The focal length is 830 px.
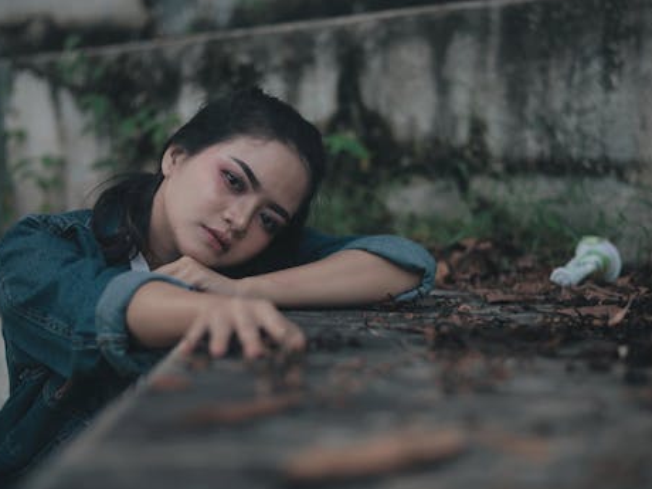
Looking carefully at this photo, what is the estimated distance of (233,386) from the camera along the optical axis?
46.3 inches

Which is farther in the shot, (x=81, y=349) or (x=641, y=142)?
(x=641, y=142)

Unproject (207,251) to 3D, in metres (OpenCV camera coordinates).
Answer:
(-0.32, 0.02, 2.29)

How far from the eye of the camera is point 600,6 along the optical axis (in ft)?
11.3

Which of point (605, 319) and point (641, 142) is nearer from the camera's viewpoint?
point (605, 319)

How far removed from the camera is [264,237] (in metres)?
2.38

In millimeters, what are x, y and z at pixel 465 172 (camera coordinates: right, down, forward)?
(623, -321, 3696)

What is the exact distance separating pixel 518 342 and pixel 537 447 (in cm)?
77

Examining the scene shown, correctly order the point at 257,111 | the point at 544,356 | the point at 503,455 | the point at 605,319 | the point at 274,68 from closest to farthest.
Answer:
the point at 503,455 < the point at 544,356 < the point at 605,319 < the point at 257,111 < the point at 274,68

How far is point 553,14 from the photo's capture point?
11.5ft

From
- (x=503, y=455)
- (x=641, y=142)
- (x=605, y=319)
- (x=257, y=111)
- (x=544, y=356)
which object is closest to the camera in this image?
(x=503, y=455)

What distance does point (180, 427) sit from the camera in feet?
3.10

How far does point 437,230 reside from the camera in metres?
3.67

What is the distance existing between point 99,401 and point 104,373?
0.14 metres

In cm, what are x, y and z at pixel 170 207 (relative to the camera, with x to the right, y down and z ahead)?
(-43, -10, 235)

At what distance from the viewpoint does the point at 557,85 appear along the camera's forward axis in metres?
3.52

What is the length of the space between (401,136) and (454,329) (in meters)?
2.19

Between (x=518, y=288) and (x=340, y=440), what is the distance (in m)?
2.00

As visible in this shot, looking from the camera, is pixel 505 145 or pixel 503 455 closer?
pixel 503 455

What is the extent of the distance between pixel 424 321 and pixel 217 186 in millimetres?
695

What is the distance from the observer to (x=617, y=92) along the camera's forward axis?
3.40 meters

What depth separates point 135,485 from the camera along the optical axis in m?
0.75

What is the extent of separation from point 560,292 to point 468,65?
140 centimetres
